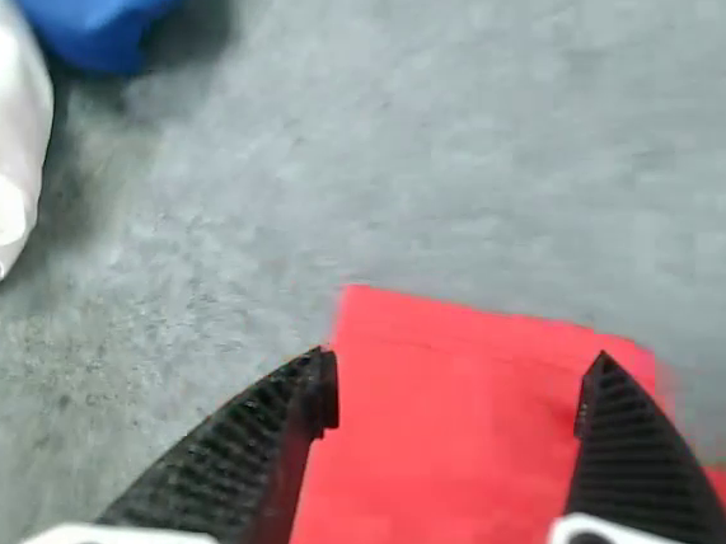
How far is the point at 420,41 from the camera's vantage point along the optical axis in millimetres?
231

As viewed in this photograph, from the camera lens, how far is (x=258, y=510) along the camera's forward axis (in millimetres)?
85

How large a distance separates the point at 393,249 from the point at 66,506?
147 millimetres

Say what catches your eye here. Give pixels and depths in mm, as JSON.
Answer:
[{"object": "red shirt", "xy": [472, 478], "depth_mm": 191}]

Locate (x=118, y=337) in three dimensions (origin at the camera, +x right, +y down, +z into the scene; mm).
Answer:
(-91, 24, 217)

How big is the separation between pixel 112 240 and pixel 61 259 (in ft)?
0.070

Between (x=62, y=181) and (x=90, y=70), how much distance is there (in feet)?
0.167

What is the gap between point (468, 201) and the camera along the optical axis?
215 millimetres

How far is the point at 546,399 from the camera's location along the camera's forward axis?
0.194 m

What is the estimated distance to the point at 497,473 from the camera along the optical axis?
190mm

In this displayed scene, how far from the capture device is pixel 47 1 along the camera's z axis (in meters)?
0.211

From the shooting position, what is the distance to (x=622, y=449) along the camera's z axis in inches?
3.75

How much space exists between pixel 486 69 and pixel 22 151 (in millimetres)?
178

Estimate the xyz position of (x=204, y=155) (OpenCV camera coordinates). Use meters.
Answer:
(-0.064, -0.047, 0.231)

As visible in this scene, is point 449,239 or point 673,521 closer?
point 673,521

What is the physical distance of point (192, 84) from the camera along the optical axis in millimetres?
239

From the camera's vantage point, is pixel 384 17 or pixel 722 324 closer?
pixel 722 324
